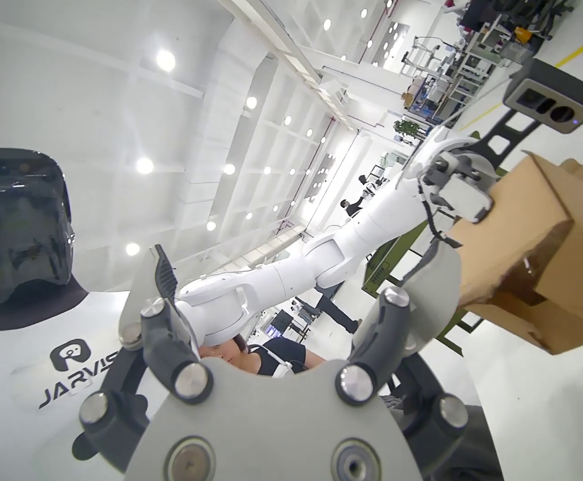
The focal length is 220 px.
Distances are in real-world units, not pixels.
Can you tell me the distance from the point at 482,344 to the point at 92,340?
64.4 cm

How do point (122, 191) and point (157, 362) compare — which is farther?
point (122, 191)

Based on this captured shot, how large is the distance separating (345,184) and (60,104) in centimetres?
587.0

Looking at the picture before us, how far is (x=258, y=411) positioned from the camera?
0.176 feet

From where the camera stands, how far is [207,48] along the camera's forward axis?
3.274 m

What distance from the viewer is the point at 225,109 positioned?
3809mm

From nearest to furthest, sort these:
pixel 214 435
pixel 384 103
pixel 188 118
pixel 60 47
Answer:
pixel 214 435 < pixel 60 47 < pixel 188 118 < pixel 384 103

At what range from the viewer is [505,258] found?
0.113 m

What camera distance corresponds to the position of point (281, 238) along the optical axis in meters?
6.846

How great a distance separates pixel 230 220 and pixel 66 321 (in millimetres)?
5333

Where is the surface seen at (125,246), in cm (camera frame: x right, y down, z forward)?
(-307.8, 10.4, 384.2)

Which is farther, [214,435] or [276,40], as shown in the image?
[276,40]

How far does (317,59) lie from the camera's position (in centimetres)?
421.1

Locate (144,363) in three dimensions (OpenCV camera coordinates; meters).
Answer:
(-0.052, 0.043, 0.074)

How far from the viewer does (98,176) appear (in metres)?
3.058

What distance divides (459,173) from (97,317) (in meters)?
0.419

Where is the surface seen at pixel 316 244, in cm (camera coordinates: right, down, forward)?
(5.3, 0.6, 50.2)

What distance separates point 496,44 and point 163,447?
3940 mm

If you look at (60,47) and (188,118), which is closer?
(60,47)

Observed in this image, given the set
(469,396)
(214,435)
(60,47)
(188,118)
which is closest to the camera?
(214,435)

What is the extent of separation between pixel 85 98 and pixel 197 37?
1.931 metres

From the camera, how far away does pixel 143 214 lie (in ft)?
12.580

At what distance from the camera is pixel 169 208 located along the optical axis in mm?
4155
